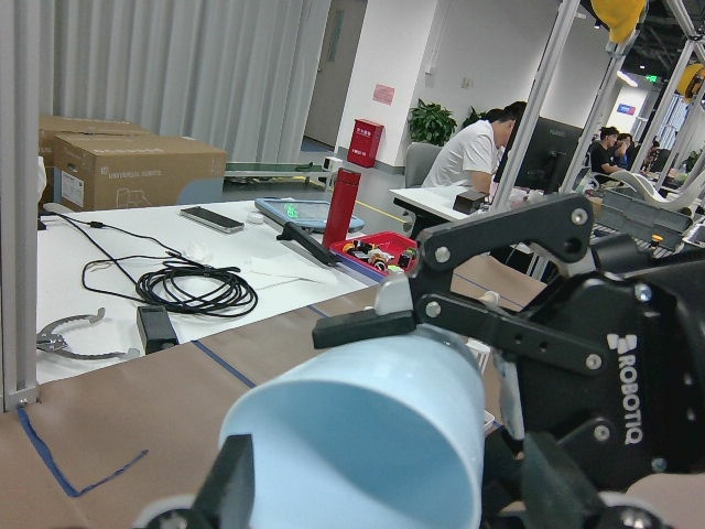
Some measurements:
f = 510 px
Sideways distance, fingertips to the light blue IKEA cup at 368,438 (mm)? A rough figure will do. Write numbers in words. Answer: left: eight millimetres
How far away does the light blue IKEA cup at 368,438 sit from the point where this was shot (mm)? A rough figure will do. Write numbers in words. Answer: one hundred fifty-three millimetres
